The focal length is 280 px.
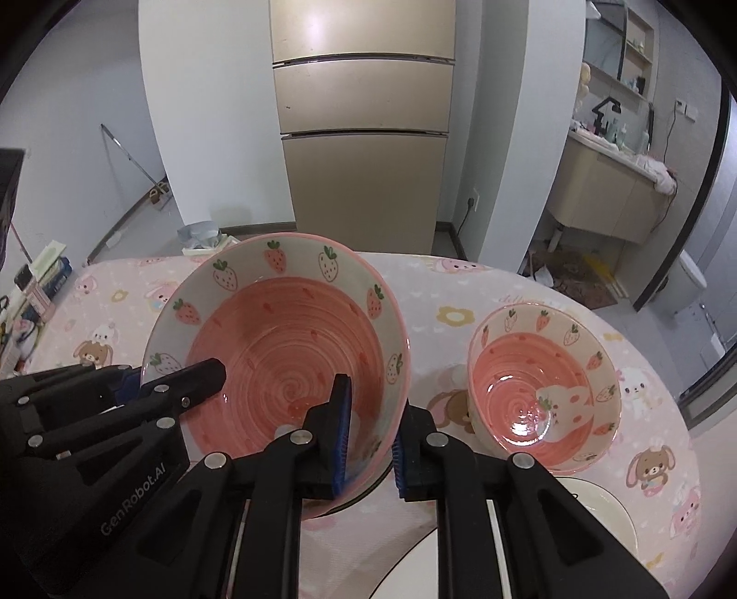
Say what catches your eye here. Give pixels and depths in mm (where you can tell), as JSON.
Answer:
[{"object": "large pink strawberry ceramic bowl", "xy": [277, 350], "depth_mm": 152}, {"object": "lettered plate", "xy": [604, 521]}, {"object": "smaller matching bowl", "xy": [544, 387], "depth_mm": 187}]

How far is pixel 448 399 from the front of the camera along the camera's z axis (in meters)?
0.20

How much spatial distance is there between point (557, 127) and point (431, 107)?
49.1 cm

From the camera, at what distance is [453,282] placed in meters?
0.28

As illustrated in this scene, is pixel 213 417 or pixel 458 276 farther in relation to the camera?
pixel 458 276

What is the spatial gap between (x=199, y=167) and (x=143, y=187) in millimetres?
1690

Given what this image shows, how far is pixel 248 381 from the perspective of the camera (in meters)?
0.15

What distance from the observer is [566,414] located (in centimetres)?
16.5

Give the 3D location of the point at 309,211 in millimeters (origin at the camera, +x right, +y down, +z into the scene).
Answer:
(-205, -349, 935)

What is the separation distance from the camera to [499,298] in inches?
10.40

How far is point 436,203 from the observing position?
90.1 centimetres

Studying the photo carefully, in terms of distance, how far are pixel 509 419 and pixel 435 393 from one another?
60mm

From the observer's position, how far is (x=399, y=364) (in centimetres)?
9.2

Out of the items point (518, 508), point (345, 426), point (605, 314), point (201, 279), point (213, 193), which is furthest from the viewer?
point (213, 193)

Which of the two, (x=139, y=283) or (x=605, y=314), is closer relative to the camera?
(x=139, y=283)

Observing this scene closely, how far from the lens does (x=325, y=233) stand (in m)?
1.01

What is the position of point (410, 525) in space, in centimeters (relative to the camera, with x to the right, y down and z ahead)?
(2.6, 13.3, 13.8)

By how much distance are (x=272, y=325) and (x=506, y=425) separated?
0.557 feet
